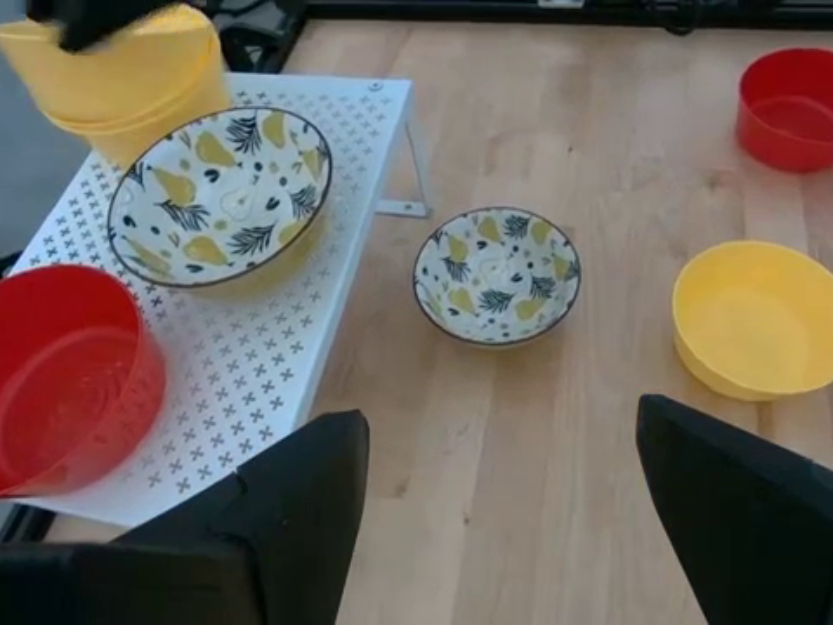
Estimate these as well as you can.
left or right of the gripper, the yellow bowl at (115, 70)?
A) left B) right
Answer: A
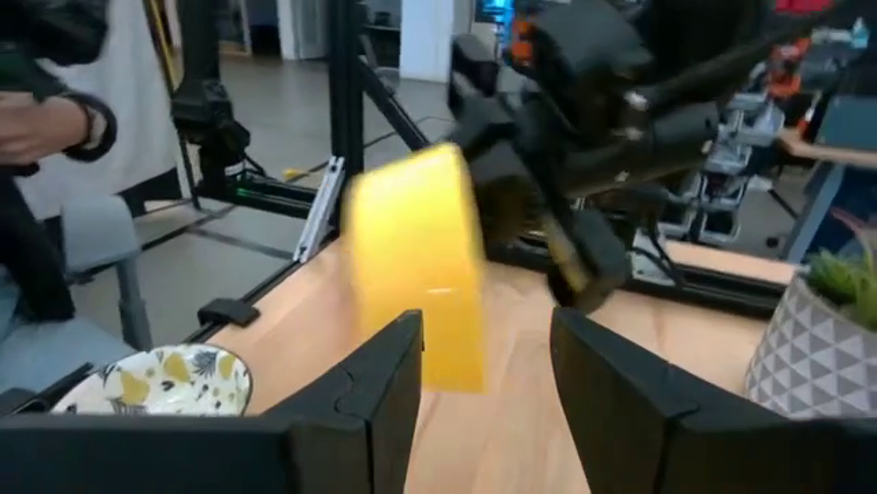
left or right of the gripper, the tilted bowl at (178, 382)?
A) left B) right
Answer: A
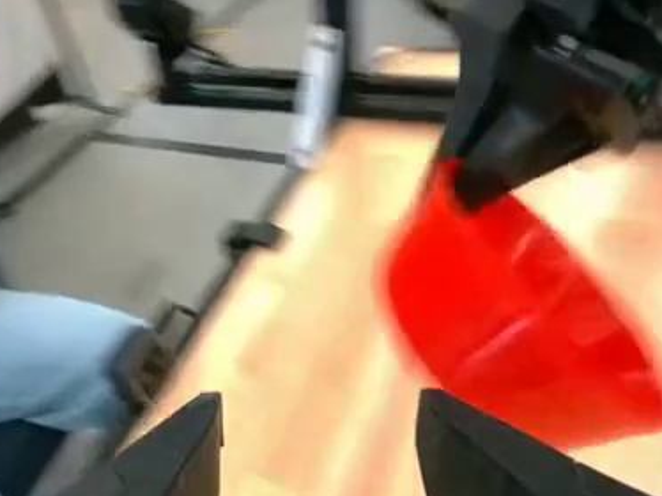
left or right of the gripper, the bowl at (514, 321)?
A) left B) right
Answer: B
